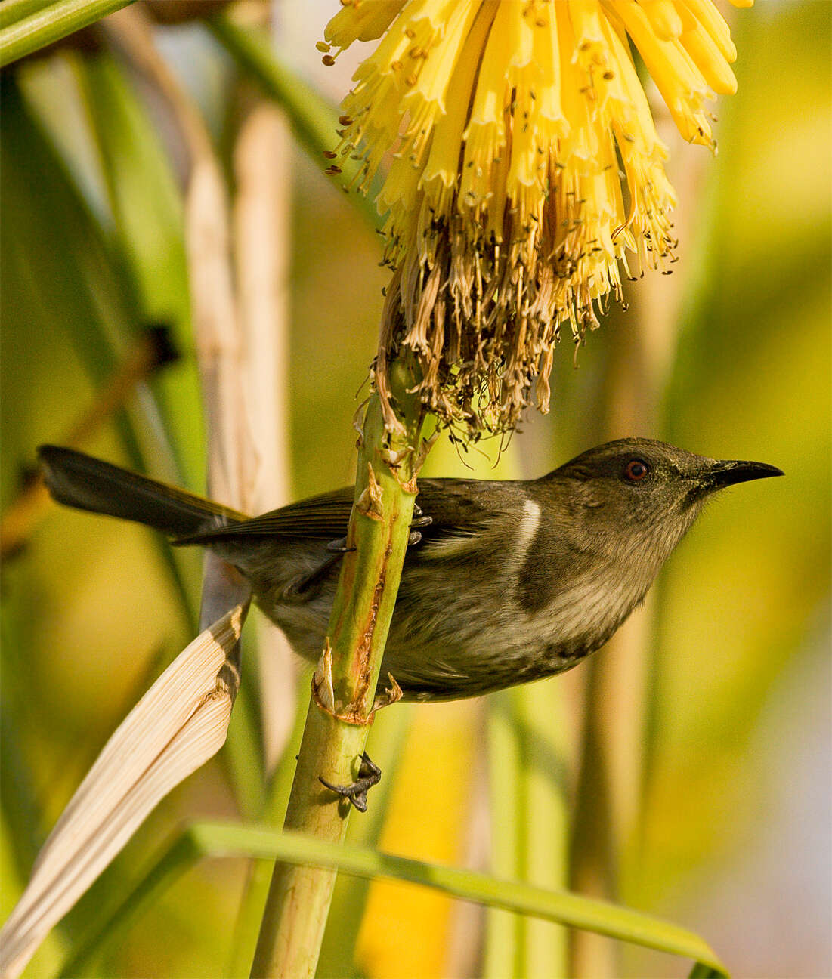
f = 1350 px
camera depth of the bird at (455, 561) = 278 mm
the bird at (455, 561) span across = 45 mm
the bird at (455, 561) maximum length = 150 mm
